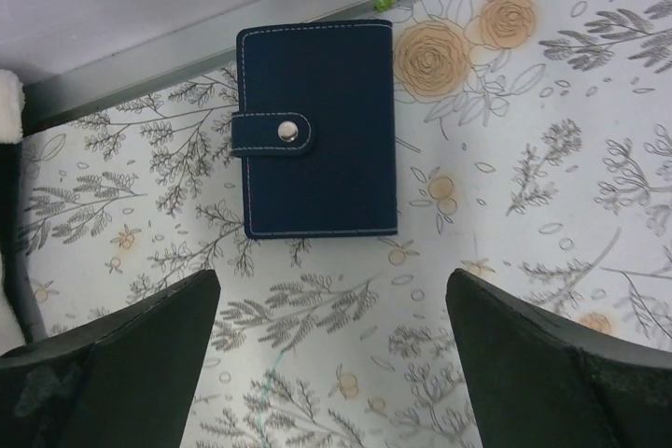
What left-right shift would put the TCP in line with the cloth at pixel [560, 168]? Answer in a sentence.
The arm's lateral step to align the jaws with the cloth at pixel [560, 168] is 11.6 cm to the right.

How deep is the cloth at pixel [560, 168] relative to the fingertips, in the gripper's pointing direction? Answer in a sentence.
In the gripper's forward direction, the gap from the tips to the cloth at pixel [560, 168] measures 7.1 cm.

